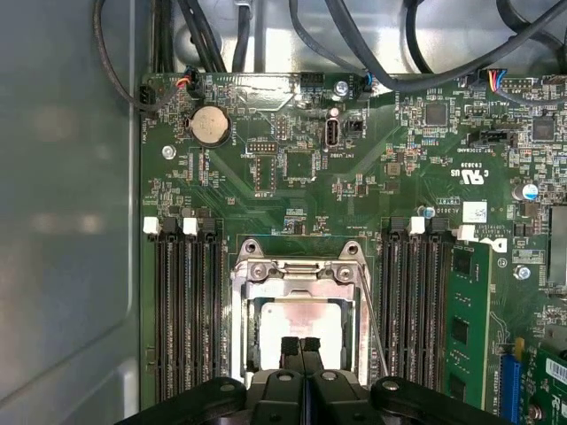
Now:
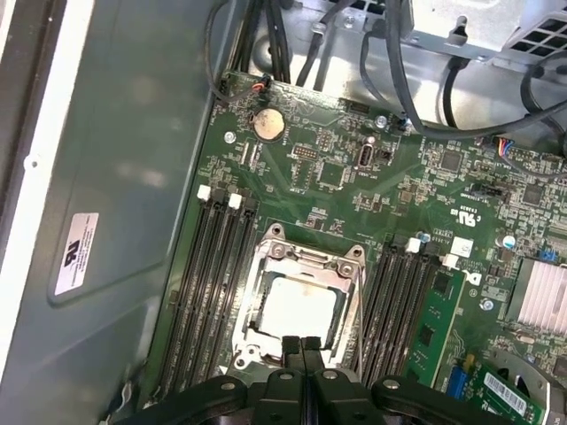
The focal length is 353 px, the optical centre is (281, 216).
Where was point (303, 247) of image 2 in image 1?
[287, 259]
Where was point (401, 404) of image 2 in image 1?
on the gripper
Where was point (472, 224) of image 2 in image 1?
[480, 182]
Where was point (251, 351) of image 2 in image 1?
hidden
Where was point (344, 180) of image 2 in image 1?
[315, 168]
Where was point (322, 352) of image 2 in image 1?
hidden
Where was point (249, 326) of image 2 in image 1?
[247, 368]
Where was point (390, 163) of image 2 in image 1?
[364, 134]
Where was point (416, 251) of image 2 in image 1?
[422, 230]
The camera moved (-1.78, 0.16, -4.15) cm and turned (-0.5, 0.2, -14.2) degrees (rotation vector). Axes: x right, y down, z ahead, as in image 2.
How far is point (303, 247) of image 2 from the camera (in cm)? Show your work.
Match in image 1: (287, 259)
Lens distortion: small
Corrected for the turn = (287, 259) rotated by (0.5, -0.2, 14.2) degrees = (275, 256)
Shift in x = 275 - 303 = -28 px
Pixels from centre = 275 - 281 = -6 px
Depth = (focal length * move right - pixels from centre * move ahead) / shift = (353 * (-1.78) - (-6) * (-4.15)) / (-28) = (-628.34 - 24.9) / (-28) = -653.24 / (-28) = 23.3 cm
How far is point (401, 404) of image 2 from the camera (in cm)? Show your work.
Match in image 1: it moves with the camera, so can't triangulate
Estimated depth ~ 10.1 cm
